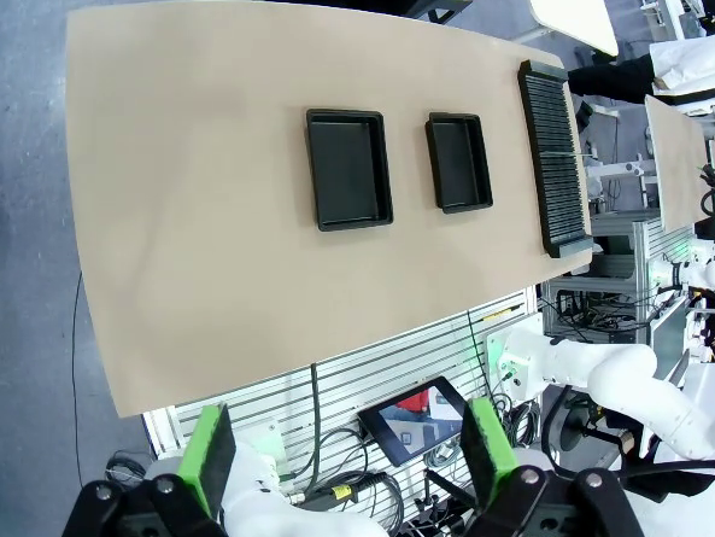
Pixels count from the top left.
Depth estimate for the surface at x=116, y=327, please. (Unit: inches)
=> 20.2
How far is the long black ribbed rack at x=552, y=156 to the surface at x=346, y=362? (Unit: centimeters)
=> 68.6
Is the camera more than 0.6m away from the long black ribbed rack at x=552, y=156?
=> yep
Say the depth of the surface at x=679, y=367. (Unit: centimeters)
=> 189.3
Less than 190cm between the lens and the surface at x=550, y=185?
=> yep
